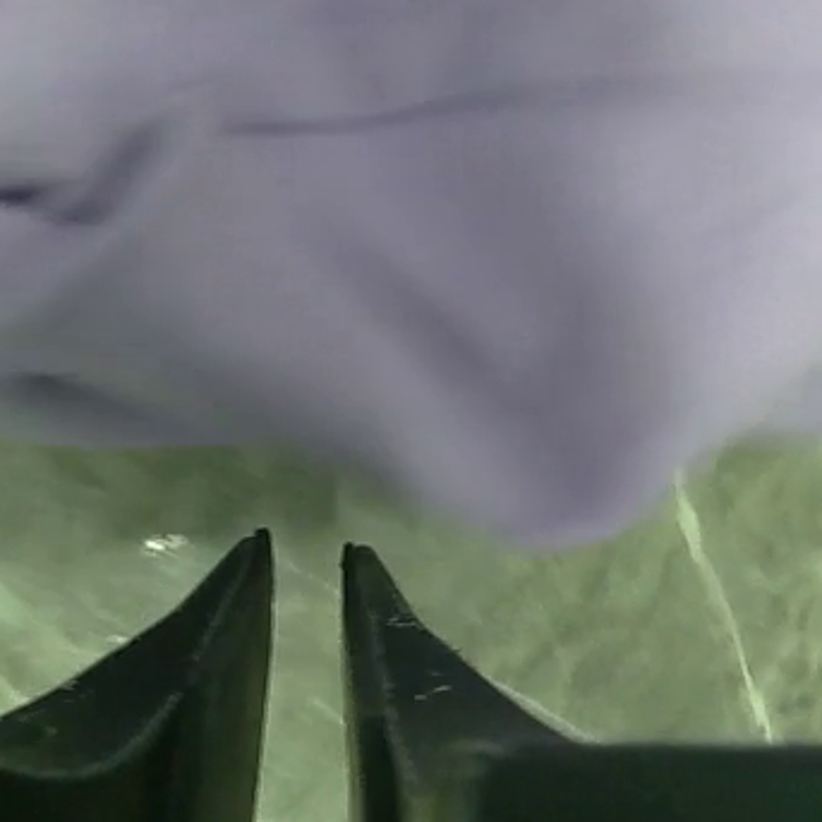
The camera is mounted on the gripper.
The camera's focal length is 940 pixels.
1. Determine whether the lavender cloth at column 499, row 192 is within 10 cm of the end-effector fingertips. Return a boolean.
True
